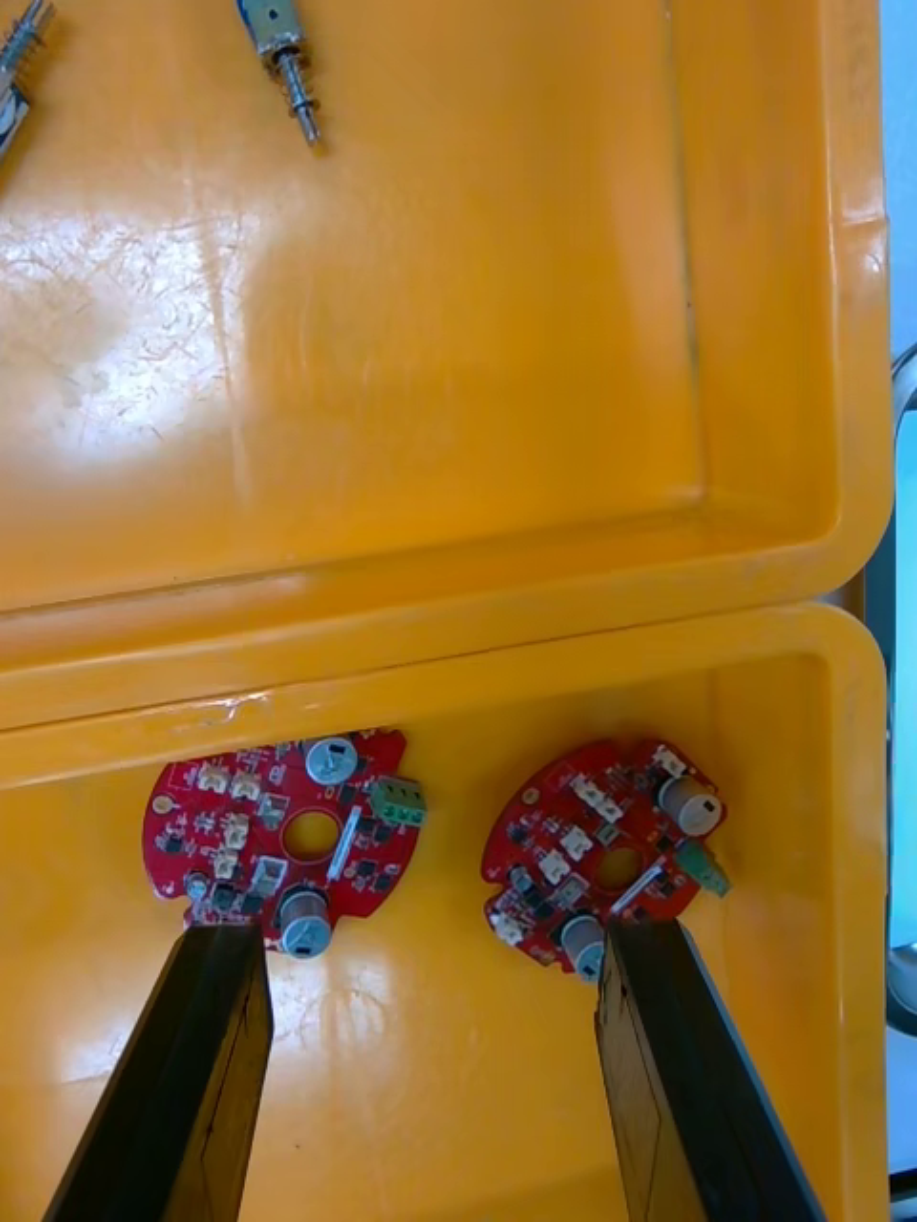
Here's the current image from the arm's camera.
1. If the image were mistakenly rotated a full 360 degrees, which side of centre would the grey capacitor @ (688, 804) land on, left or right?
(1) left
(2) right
(2)
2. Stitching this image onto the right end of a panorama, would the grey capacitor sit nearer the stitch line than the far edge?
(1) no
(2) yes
(1)
